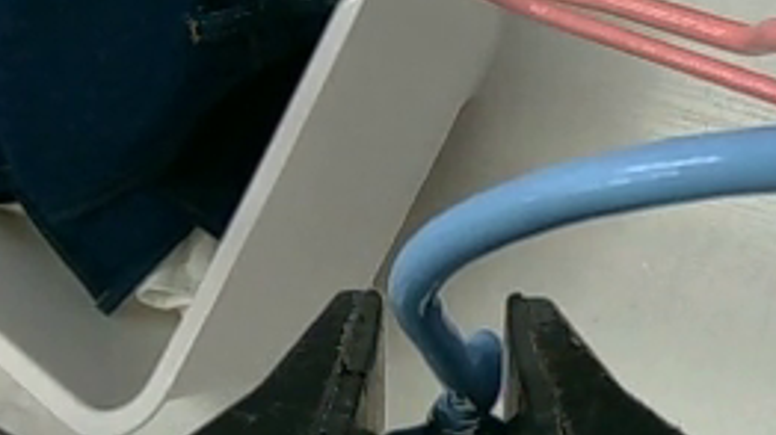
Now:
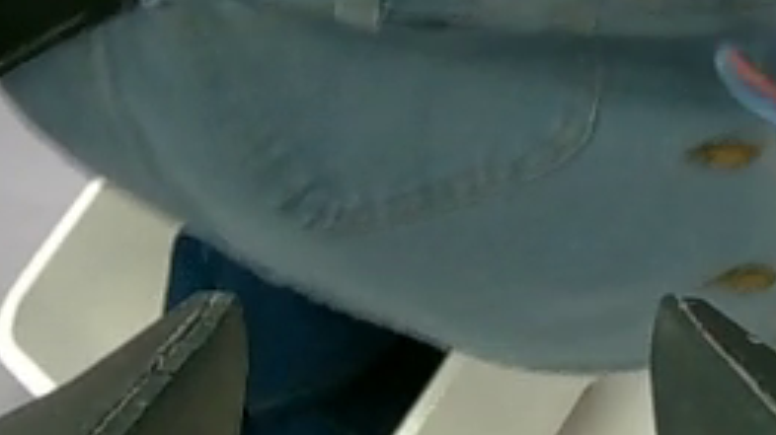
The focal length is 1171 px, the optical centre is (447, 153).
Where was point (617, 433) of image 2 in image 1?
[501, 156]
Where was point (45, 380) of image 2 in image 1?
out of view
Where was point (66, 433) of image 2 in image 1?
on the gripper
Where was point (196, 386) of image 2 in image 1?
on the gripper
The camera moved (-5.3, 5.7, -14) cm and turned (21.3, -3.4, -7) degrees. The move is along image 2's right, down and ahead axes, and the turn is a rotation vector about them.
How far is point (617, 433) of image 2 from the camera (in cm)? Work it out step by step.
Match in image 1: (501, 156)
Lens distortion: small
Without the rotation = (501, 156) rotated by (-21.3, 3.4, 7) degrees = (549, 625)
Parallax in y = 625 − 433 = 192 px
Pixels from centre = 625 − 153 = 472 px
Depth = (focal length × move down − pixels from centre × move ahead) ÷ parallax = (1171 × 5.7 − 472 × (-14)) ÷ 192 = (6674.7 − (-6608)) ÷ 192 = 13282.7 ÷ 192 = 69.2 cm
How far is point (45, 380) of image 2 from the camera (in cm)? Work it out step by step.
Match in image 1: out of view, so can't triangulate
Depth by eye ≈ 71.4 cm
